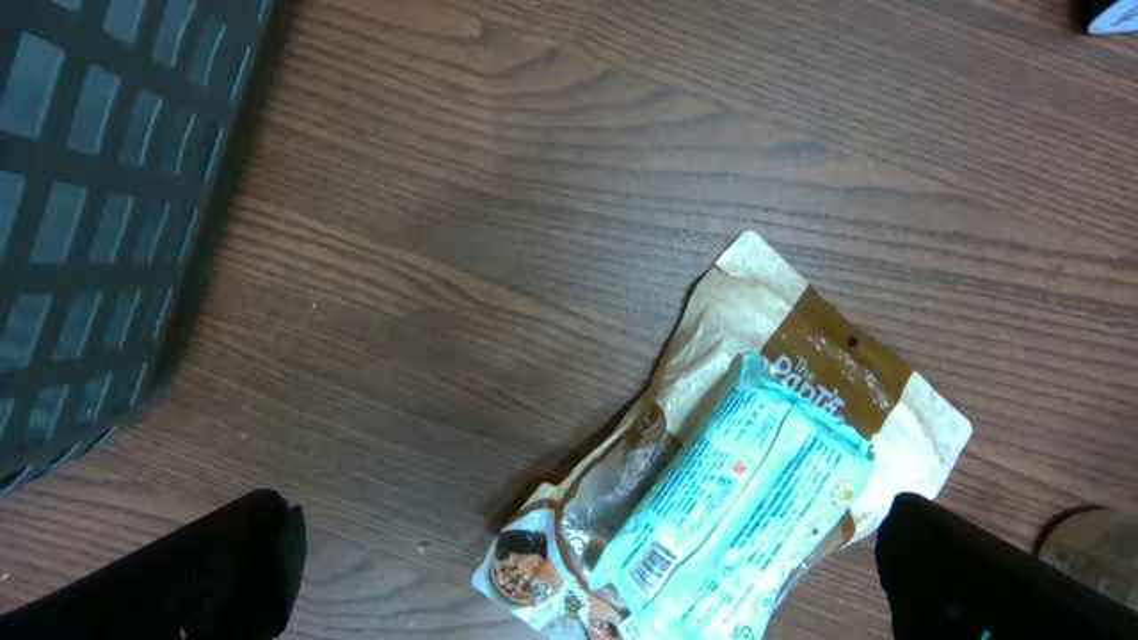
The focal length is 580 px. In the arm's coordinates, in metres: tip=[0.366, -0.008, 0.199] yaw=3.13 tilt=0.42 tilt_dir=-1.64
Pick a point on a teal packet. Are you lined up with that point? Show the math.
Teal packet: pixel (744, 505)
Where the gripper would land: (557, 370)
Gap right in the image ~ 0.082 m
Gap up in the image ~ -0.052 m
Image right, in the arm's axes = (cos(yaw), sin(yaw)) = (cos(3.13), sin(3.13)) = (-1.000, 0.012)
Image up, in the arm's axes = (-sin(yaw), cos(yaw)) = (-0.012, -1.000)
Move = gap right * image right + gap up * image up = 0.082 * (-1.000, 0.012) + (-0.052) * (-0.012, -1.000) = (-0.081, 0.053) m
New position = tip + move = (0.366, -0.008) + (-0.081, 0.053) = (0.285, 0.045) m
Distance to move = sqrt((-0.081)**2 + 0.053**2) = 0.097 m
Lined up (within 0.02 m)? 0.097 >= 0.02, so no
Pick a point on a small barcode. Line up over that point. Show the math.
Small barcode: pixel (658, 560)
Where the gripper would land: (557, 370)
Gap right in the image ~ 0.045 m
Gap up in the image ~ -0.077 m
Image right, in the arm's axes = (cos(yaw), sin(yaw)) = (cos(3.13), sin(3.13)) = (-1.000, 0.012)
Image up, in the arm's axes = (-sin(yaw), cos(yaw)) = (-0.012, -1.000)
Move = gap right * image right + gap up * image up = 0.045 * (-1.000, 0.012) + (-0.077) * (-0.012, -1.000) = (-0.044, 0.078) m
New position = tip + move = (0.366, -0.008) + (-0.044, 0.078) = (0.322, 0.070) m
Distance to move = sqrt((-0.044)**2 + 0.078**2) = 0.090 m
Lined up already (within 0.02 m)? 0.090 >= 0.02, so no
